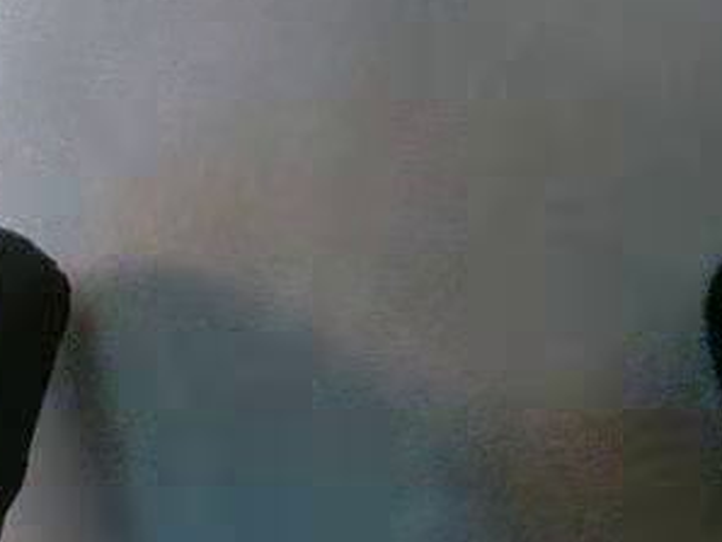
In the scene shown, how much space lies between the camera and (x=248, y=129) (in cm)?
10.4

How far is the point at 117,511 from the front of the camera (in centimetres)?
10.1

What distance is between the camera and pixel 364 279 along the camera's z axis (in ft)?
0.33

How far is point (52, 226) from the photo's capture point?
10.8cm

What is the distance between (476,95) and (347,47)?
14mm

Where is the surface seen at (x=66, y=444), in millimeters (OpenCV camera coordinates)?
(-31, 18, 102)

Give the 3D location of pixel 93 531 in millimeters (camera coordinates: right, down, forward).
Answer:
(-27, 26, 101)

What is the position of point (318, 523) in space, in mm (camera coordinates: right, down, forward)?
(-4, 25, 100)

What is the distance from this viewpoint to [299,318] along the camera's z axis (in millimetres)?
101

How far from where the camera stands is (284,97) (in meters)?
0.10

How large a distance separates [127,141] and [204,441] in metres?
0.03

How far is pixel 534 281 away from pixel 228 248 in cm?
3.2

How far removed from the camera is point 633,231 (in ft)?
0.33

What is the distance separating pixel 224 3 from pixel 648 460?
0.07 metres

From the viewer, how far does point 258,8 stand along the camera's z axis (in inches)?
4.13

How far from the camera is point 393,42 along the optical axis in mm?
101

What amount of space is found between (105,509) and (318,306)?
0.03 metres
